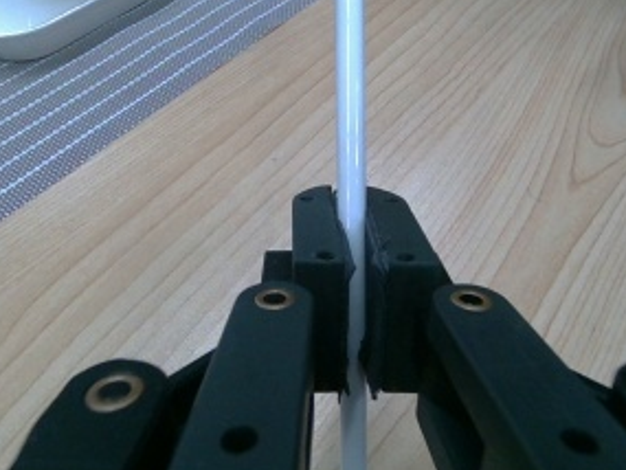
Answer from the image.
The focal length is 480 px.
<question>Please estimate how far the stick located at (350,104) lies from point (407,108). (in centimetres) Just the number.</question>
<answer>13.5</answer>
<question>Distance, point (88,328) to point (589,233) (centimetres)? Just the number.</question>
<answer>18.3</answer>
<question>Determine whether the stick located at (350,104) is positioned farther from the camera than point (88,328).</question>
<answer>No.</answer>
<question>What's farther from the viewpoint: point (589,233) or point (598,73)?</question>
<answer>point (598,73)</answer>
